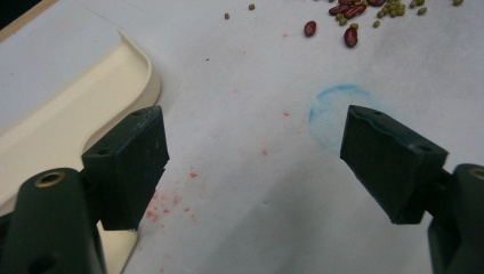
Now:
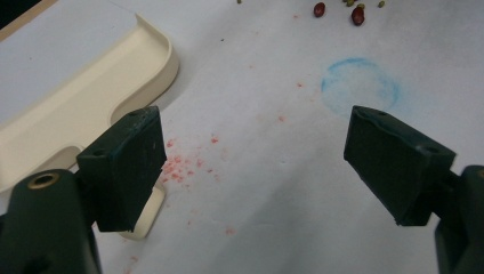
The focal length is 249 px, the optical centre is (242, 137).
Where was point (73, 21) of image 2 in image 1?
[58, 33]
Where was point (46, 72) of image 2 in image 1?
[26, 89]
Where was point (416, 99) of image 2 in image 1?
hidden
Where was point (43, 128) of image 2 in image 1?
[19, 152]
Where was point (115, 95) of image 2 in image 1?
[94, 118]
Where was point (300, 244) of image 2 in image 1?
out of view
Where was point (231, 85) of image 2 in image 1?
[214, 111]
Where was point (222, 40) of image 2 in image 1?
[207, 60]
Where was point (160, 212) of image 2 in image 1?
[132, 256]
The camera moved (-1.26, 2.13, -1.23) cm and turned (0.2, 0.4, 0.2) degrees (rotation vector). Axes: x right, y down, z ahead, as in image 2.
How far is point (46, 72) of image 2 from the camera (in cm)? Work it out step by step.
In image 1: (26, 89)
Lens distortion: small
Corrected for the turn = (26, 89) rotated by (-0.2, -0.4, -0.2) degrees = (23, 90)
Parallax in x = 23 − 46 = -23 px
Pixels from centre = 23 − 242 = -219 px
Depth = (focal length × move right − pixels from centre × move ahead) ÷ parallax = (249 × (-1.26) − (-219) × (-1.23)) ÷ (-23) = (-313.74 − 269.37) ÷ (-23) = -583.11 ÷ (-23) = 25.4 cm
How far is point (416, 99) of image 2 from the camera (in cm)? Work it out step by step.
In image 1: hidden, so can't triangulate
Depth ≈ 14.4 cm
